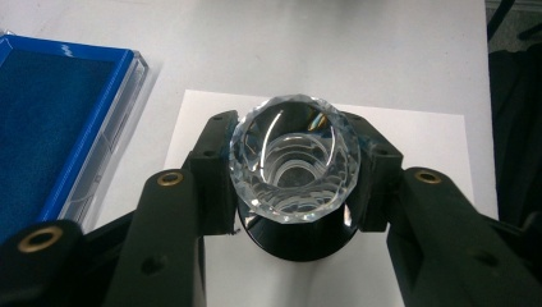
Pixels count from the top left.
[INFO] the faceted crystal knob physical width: 4 cm
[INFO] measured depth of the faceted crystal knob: 10 cm
